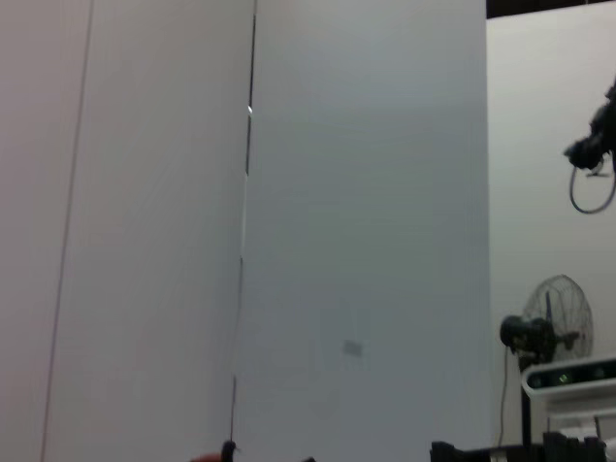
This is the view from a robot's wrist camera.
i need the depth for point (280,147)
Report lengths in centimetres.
101.9 cm from the camera.
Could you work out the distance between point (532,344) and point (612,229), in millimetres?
My estimate is 597 mm.
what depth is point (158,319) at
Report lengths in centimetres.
It's roughly 77.9 cm from the lens.
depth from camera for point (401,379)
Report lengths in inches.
34.7 in or so.
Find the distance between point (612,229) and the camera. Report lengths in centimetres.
254.4 cm.
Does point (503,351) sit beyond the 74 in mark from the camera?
yes
